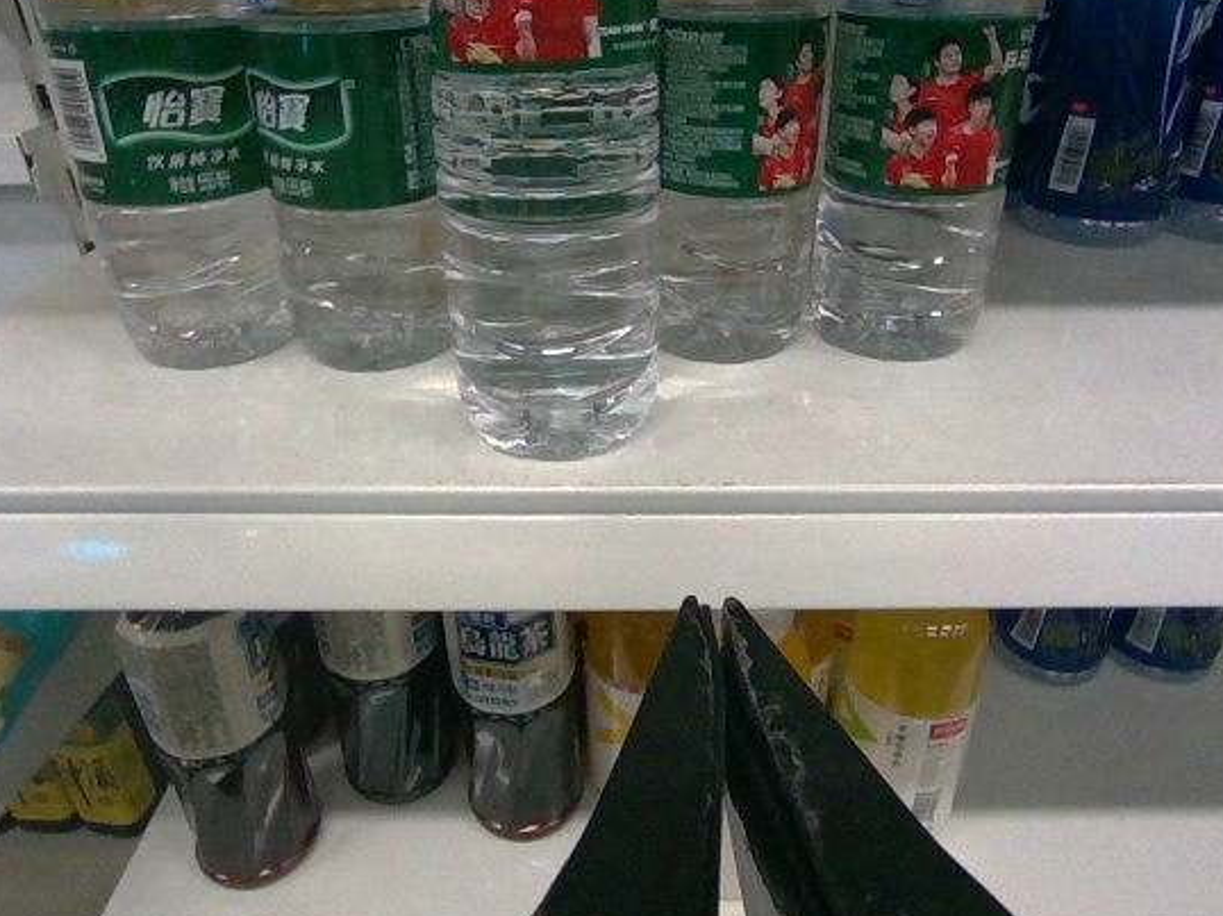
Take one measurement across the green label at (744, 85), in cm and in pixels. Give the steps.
True span ~ 5.3 cm
Opposite edges: (744, 23), (744, 196)
Span in pixels = 196 - 23 = 173 px
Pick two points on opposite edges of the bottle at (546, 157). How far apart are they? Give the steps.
True span ~ 5.8 cm
Opposite edges: (438, 158), (656, 156)
Span in pixels = sqrt((656 - 438)**2 + (158 - 156)**2) = 218 px
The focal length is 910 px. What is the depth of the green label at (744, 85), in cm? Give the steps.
Distance = focal length * true span / span in pixels = 910 * 5.3 / 173 = 27.9 cm
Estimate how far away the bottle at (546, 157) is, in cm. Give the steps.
Distance = focal length * true span / span in pixels = 910 * 5.8 / 218 = 24.2 cm
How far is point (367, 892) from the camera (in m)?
0.468
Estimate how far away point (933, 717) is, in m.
0.435
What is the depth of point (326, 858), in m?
0.485
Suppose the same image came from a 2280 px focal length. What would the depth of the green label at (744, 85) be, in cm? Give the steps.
Distance = focal length * true span / span in pixels = 2280 * 5.3 / 173 = 69.8 cm
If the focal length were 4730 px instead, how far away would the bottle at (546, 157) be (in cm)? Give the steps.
Distance = focal length * true span / span in pixels = 4730 * 5.8 / 218 = 125.8 cm
